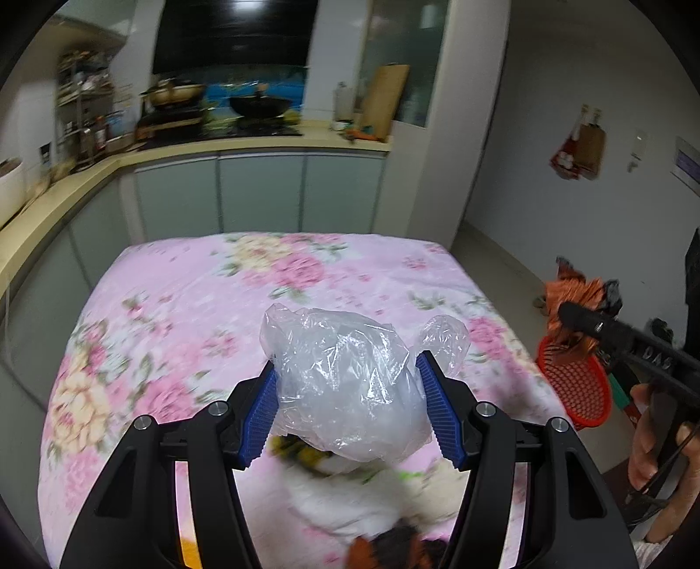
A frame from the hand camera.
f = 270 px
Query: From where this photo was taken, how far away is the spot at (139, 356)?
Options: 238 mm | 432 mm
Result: 238 mm
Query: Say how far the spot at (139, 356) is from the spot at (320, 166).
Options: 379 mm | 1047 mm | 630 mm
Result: 1047 mm
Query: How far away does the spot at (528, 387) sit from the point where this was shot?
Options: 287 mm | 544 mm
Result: 287 mm
